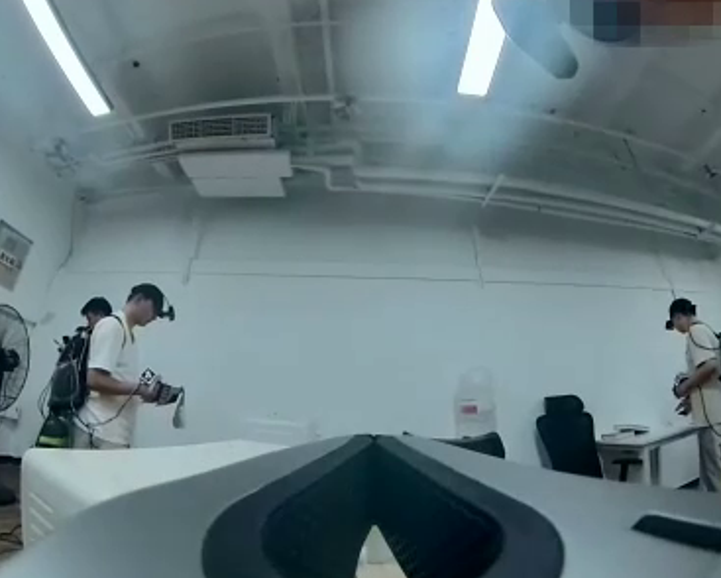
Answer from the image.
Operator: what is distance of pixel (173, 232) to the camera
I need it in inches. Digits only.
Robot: 108
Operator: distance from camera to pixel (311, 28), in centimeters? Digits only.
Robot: 176
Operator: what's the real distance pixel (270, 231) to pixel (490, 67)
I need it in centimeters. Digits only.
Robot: 220
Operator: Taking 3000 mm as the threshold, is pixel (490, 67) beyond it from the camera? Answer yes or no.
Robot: No
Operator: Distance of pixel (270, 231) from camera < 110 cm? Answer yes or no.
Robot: No
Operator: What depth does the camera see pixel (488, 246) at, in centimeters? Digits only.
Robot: 260
